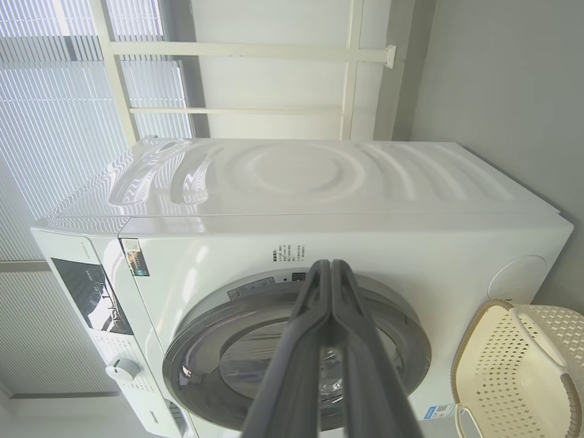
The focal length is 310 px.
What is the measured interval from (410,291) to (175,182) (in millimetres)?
462

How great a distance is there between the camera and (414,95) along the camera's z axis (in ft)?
3.707

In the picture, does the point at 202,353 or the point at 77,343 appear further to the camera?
the point at 77,343

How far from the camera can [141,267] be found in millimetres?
465

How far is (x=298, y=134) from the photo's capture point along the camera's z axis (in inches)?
56.66

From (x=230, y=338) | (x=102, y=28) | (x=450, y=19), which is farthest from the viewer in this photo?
(x=102, y=28)

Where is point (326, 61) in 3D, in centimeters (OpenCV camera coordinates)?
(14.2, -64.4, 128.7)

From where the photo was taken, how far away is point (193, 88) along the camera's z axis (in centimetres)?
134.9

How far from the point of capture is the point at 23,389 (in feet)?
7.001

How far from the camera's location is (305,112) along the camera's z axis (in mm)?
1373

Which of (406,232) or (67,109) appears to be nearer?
(406,232)

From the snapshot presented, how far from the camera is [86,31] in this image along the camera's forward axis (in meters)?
1.276

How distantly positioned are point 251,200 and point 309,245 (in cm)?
13.6

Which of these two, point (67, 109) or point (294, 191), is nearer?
point (294, 191)

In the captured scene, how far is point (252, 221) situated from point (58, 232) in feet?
0.906

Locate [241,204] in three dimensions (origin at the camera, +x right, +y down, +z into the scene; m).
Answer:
(-0.083, -0.024, 0.510)

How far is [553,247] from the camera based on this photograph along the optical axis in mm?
468

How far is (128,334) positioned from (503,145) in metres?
0.874

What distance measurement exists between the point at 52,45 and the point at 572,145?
5.665 ft

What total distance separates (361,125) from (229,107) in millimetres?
587

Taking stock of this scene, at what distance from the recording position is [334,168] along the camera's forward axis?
2.129ft

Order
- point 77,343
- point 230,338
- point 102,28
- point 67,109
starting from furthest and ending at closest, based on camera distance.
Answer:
1. point 77,343
2. point 67,109
3. point 102,28
4. point 230,338

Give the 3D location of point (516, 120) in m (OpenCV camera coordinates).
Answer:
(0.479, -0.215, 0.623)
